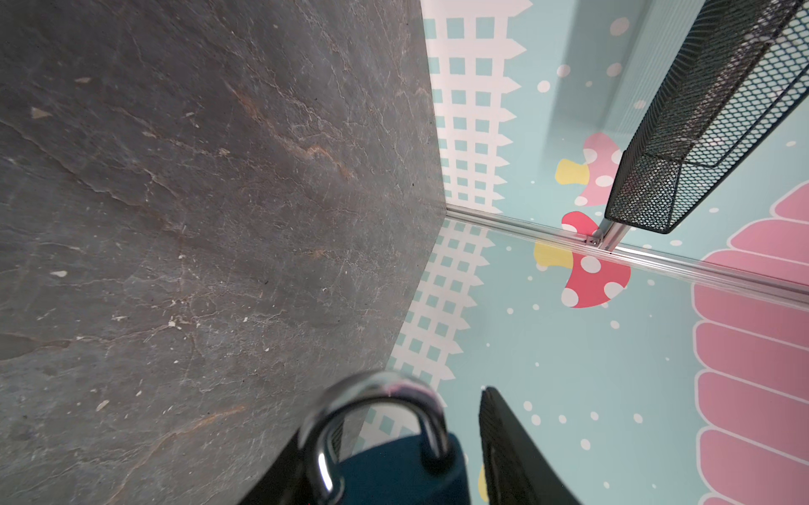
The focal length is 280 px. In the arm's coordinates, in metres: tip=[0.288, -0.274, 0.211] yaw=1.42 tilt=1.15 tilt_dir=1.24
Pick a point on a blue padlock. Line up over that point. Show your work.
Blue padlock: pixel (411, 470)
Where the gripper would land: (84, 250)
Offset right in the picture ≈ -0.018 m (as if seen from straight overhead; perspective puts the point's pixel right of the landing spot)
Offset up in the picture ≈ 0.010 m (as if seen from straight overhead; perspective puts the point's pixel below the landing spot)
Picture right, in the arm's axes = (cos(yaw), sin(yaw)) = (cos(1.42), sin(1.42)) = (0.150, 0.989)
Picture up, in the arm's axes = (-sin(yaw), cos(yaw)) = (-0.989, 0.150)
Move = offset right * picture right + offset up * picture up = -0.018 * (0.150, 0.989) + 0.010 * (-0.989, 0.150) = (-0.013, -0.016) m
Target = tip + move = (0.288, -0.274) + (-0.013, -0.016) = (0.275, -0.290) m
Distance to move = sqrt((-0.013)^2 + (-0.016)^2) = 0.021 m
Already lined up (within 0.02 m)? 0.021 >= 0.02, so no
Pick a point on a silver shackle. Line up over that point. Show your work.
Silver shackle: pixel (324, 419)
Where the gripper would land: (84, 250)
Offset right in the picture ≈ -0.022 m (as if seen from straight overhead; perspective puts the point's pixel right of the landing spot)
Offset up in the picture ≈ 0.022 m (as if seen from straight overhead; perspective puts the point's pixel below the landing spot)
Picture right, in the arm's axes = (cos(yaw), sin(yaw)) = (cos(1.42), sin(1.42)) = (0.150, 0.989)
Picture up, in the arm's axes = (-sin(yaw), cos(yaw)) = (-0.989, 0.150)
Move = offset right * picture right + offset up * picture up = -0.022 * (0.150, 0.989) + 0.022 * (-0.989, 0.150) = (-0.025, -0.018) m
Target = tip + move = (0.288, -0.274) + (-0.025, -0.018) = (0.263, -0.292) m
Distance to move = sqrt((-0.025)^2 + (-0.018)^2) = 0.031 m
Already lined up (within 0.02 m)? 0.031 >= 0.02, so no
